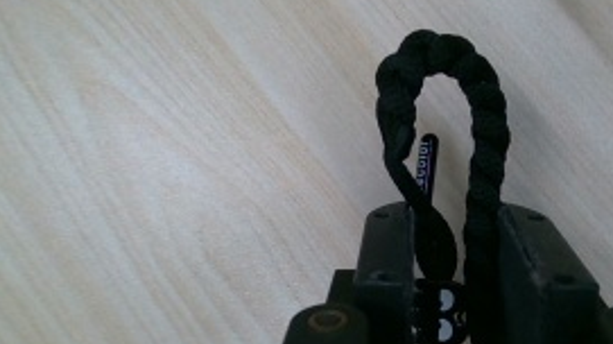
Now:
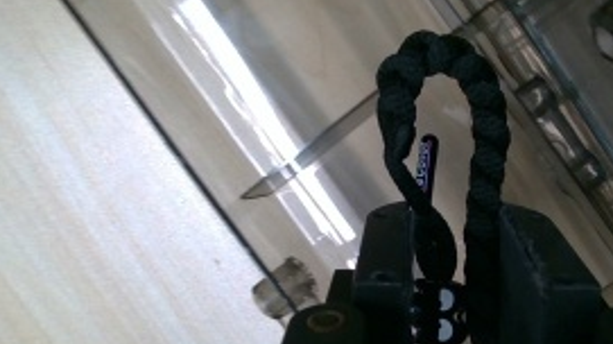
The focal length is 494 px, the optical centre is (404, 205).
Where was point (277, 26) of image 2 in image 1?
out of view
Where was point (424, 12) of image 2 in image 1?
out of view
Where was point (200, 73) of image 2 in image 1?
out of view
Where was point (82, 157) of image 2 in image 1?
out of view
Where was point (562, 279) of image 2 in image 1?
on the gripper
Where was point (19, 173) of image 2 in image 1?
out of view
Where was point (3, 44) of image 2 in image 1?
out of view
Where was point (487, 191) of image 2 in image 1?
on the gripper
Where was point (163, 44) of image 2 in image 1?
out of view
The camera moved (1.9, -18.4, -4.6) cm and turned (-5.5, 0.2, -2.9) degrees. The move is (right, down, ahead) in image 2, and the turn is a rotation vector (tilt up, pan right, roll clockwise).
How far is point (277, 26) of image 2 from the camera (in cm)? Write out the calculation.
Same point in image 1: out of view, so can't triangulate
Depth by eye ≈ 16.2 cm
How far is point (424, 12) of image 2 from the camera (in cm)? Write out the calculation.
Same point in image 1: out of view, so can't triangulate
Depth by eye ≈ 15.8 cm
